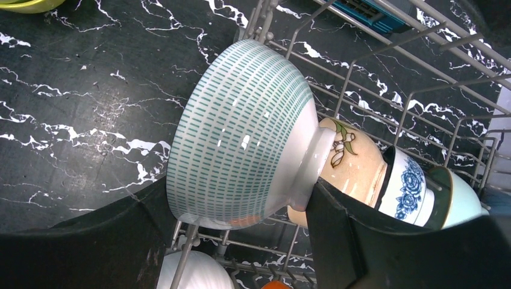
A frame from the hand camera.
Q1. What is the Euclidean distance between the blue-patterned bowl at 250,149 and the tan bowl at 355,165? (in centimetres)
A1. 14.1 cm

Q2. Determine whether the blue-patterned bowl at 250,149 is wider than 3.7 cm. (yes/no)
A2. yes

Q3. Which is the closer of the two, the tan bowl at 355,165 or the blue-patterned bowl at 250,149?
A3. the blue-patterned bowl

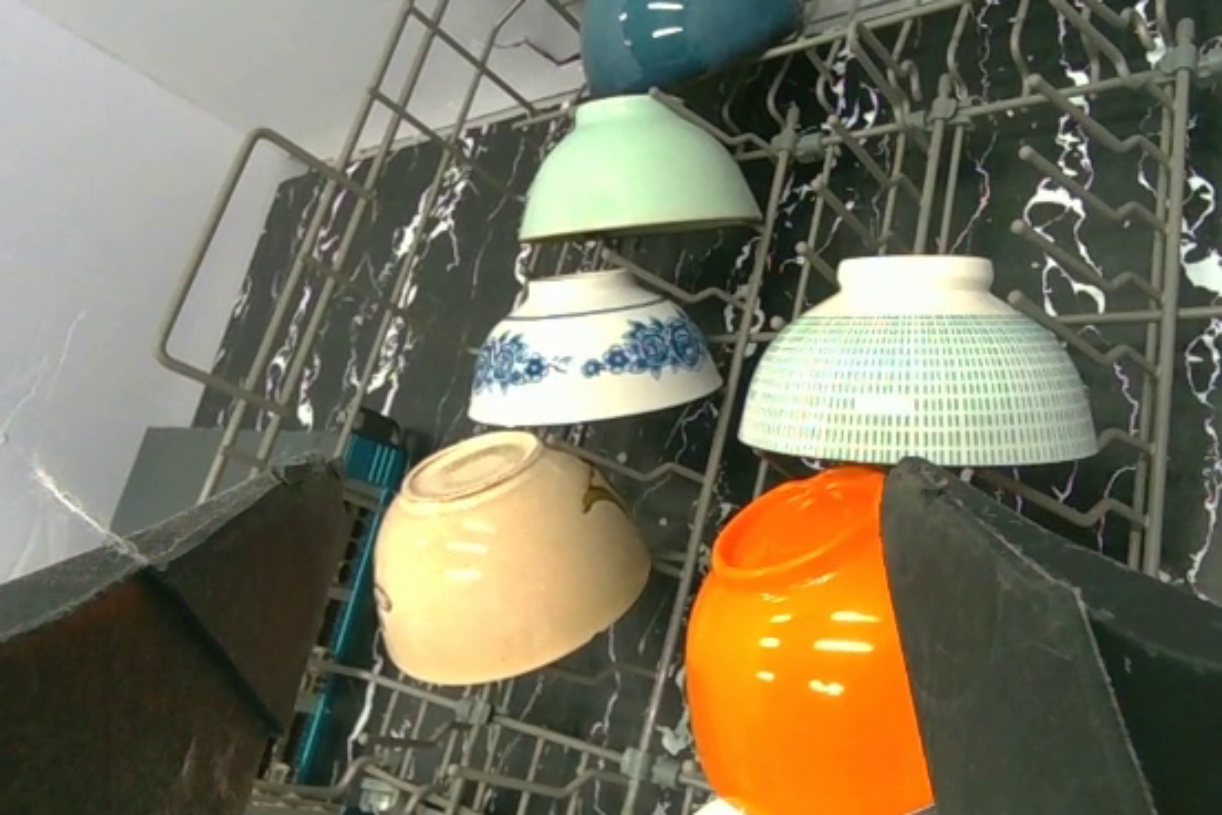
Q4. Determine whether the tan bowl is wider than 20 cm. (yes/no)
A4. no

